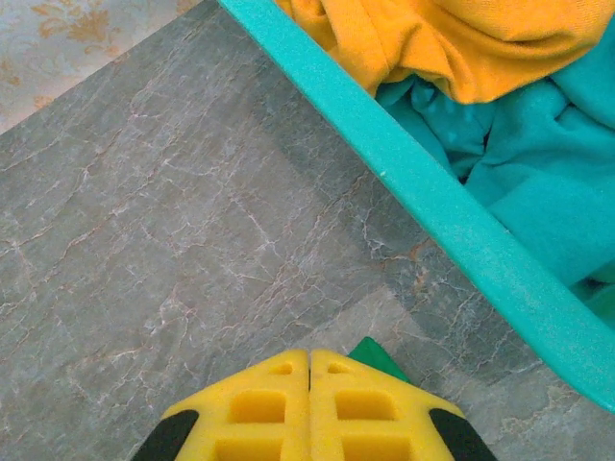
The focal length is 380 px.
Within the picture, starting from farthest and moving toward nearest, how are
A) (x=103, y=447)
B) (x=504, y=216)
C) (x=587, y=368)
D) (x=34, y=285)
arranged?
(x=34, y=285)
(x=103, y=447)
(x=504, y=216)
(x=587, y=368)

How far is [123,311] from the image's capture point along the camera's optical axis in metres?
0.219

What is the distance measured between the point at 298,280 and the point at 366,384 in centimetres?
12.9

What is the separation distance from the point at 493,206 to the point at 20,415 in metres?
0.268

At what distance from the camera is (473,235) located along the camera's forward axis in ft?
0.275

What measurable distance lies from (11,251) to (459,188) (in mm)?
295

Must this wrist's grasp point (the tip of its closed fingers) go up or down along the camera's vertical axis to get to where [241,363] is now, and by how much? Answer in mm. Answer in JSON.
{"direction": "down", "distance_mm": 35}

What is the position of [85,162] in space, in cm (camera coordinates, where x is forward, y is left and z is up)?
(26.6, 16.2, 4.6)

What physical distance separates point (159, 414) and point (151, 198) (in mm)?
128

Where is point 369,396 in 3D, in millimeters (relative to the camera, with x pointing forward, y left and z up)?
(70, -11, -32)

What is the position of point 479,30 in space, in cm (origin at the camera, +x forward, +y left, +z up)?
(12.1, -5.5, 6.4)

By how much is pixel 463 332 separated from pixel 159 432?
0.150 meters

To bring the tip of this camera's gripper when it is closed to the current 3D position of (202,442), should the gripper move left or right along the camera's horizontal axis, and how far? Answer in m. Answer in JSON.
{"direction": "left", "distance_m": 0.016}

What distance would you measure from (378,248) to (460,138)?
2.81 inches

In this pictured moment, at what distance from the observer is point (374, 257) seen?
194 millimetres

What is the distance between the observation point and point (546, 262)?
0.107 metres

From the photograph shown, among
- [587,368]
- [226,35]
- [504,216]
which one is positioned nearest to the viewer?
[587,368]

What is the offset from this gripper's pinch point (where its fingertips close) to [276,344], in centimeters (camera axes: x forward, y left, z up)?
(9.8, 1.8, -2.4)

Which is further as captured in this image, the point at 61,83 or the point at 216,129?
the point at 61,83

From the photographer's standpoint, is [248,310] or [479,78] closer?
[479,78]

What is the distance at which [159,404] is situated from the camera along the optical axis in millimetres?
196

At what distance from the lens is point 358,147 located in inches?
3.88

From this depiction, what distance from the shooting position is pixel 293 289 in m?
0.199

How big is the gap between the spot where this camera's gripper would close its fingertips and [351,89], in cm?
7.5

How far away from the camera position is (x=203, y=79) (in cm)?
26.5

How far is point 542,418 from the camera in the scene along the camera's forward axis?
15.5 centimetres
